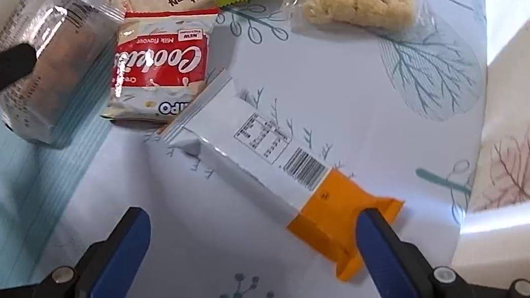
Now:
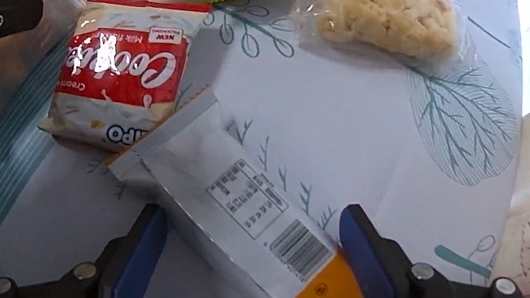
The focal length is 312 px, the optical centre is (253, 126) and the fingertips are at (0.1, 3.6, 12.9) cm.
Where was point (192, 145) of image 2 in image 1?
[219, 110]
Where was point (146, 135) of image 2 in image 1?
[187, 107]
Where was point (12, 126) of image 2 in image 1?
[74, 119]
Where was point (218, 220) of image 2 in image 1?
[245, 154]
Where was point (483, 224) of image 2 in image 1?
[456, 151]
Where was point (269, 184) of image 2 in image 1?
[276, 126]
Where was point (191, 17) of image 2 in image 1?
[206, 19]
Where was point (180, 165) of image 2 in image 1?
[212, 124]
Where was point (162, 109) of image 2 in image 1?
[197, 86]
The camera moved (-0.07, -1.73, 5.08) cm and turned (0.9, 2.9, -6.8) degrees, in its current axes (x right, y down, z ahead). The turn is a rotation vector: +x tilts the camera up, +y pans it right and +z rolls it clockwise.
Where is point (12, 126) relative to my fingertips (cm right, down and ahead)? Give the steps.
Same point in image 1: (74, 119)
Lens distortion: too large to triangulate
Depth ≈ 13.0 cm
Right of the camera ≈ -12.9 cm
Down from the camera ≈ 0.0 cm
Offset = (right, down, depth) − fingertips = (-12.9, 0.0, 13.0) − (0.1, 3.6, 12.9) = (-13.0, -3.6, 0.1) cm
If I closed now, would that point be between the fingertips? no
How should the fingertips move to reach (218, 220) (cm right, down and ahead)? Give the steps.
Same point in image 1: (245, 154)
Lens distortion: small
Without the rotation = (245, 154) rotated by (-0.9, -2.9, 6.8) degrees = (226, 157)
Parallax in y = 157 − 220 = -63 px
Pixels from centre = 157 − 126 = 31 px
Depth = (focal length × move down − pixels from centre × move ahead) / parallax = (312 × (-1.73) − 31 × 5.08) / (-63) = (-539.76 − 157.48) / (-63) = -697.24 / (-63) = 11.1 cm
Right of the camera ≈ -1.3 cm
Down from the camera ≈ 3.5 cm
Offset = (right, down, depth) − fingertips = (-1.3, 3.5, 11.1) − (0.1, 3.6, 12.9) = (-1.4, -0.1, -1.8) cm
If I closed now, would that point be between the fingertips? yes
